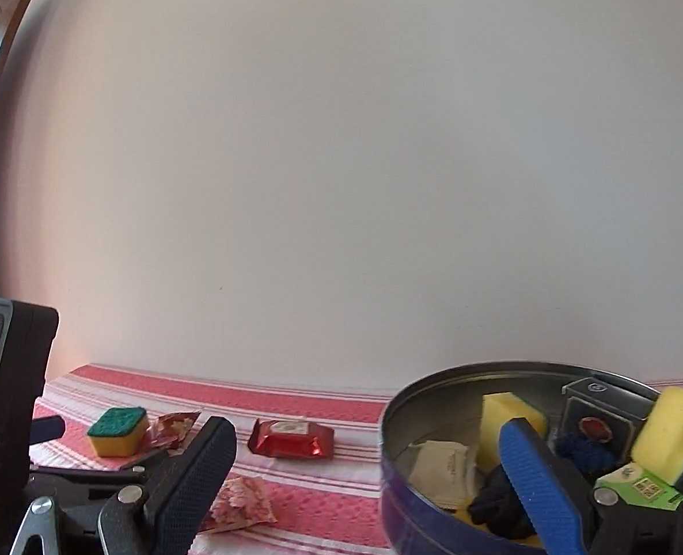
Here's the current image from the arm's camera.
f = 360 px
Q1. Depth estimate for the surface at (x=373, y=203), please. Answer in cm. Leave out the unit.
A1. 41.9

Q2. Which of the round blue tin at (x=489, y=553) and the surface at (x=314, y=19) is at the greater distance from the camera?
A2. surface at (x=314, y=19)

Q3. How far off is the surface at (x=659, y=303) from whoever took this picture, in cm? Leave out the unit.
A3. 35.9

